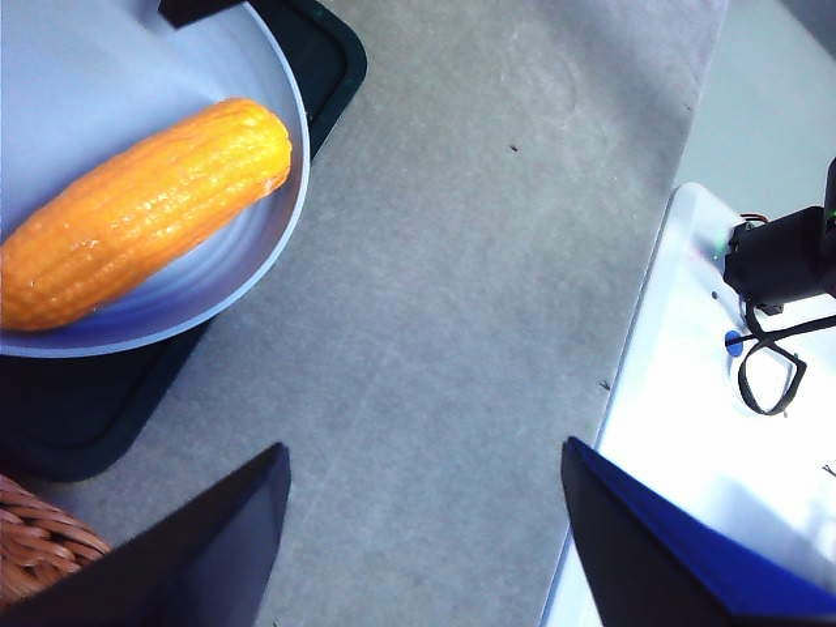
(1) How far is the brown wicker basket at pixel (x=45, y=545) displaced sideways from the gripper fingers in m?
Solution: 0.119 m left
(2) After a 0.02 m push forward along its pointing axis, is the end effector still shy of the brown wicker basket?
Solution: yes
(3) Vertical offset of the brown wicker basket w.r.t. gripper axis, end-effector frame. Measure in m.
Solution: 0.060 m down
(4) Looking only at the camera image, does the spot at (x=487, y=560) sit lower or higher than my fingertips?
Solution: lower
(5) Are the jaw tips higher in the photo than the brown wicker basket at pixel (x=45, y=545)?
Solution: yes
